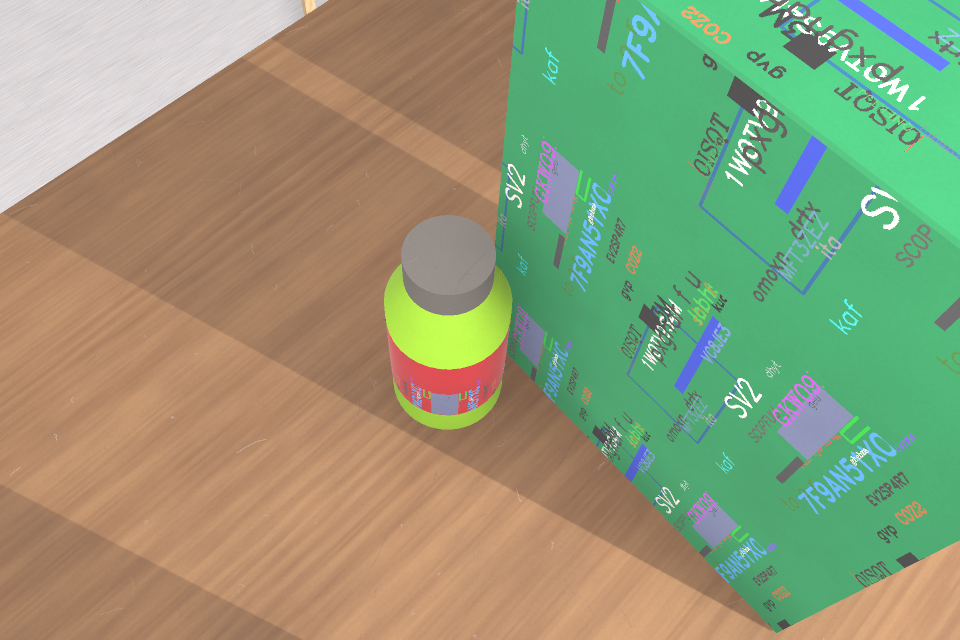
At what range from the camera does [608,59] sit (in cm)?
20.2

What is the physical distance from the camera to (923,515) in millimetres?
209

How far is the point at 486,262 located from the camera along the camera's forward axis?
0.278m

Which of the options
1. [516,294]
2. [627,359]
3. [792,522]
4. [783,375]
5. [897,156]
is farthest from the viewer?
[516,294]

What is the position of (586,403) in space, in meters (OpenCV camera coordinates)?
(0.040, 0.031, 0.331)

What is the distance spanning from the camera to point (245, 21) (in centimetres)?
144.9

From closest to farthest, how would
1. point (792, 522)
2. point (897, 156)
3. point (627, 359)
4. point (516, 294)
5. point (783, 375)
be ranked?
1. point (897, 156)
2. point (783, 375)
3. point (792, 522)
4. point (627, 359)
5. point (516, 294)

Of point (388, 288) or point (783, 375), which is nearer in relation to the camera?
point (783, 375)

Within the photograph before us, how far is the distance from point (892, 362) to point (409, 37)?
33.0 centimetres

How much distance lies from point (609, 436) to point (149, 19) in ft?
4.484

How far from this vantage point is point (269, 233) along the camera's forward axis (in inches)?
15.43

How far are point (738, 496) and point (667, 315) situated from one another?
0.070 m

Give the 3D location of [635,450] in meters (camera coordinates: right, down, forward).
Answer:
(0.056, 0.047, 0.320)

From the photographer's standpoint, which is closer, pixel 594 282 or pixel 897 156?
pixel 897 156

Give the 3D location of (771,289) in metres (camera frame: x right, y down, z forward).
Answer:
(0.068, -0.007, 0.205)

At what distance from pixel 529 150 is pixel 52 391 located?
0.731ft

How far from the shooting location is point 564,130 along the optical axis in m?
0.234

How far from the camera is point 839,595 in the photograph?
0.264 metres

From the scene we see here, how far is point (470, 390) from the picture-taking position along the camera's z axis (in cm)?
32.1

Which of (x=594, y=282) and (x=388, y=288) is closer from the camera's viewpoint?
(x=594, y=282)

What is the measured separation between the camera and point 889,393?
0.635 ft

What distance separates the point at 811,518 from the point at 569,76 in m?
0.141

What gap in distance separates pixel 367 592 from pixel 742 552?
0.435 feet
